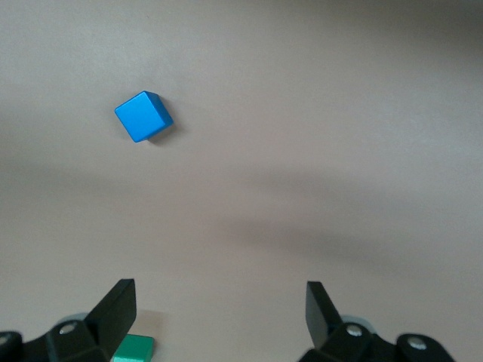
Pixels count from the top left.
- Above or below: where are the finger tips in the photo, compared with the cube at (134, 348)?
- The finger tips appear above the cube at (134, 348) in the photo.
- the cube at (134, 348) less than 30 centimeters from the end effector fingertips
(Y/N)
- N
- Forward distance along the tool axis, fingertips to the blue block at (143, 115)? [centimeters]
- Still 22.7 centimeters.
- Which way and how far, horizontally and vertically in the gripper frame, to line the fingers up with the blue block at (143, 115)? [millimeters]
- The gripper should go 115 millimeters to the left and 121 millimeters up.
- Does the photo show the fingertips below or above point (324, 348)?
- In the photo, the fingertips are above point (324, 348).
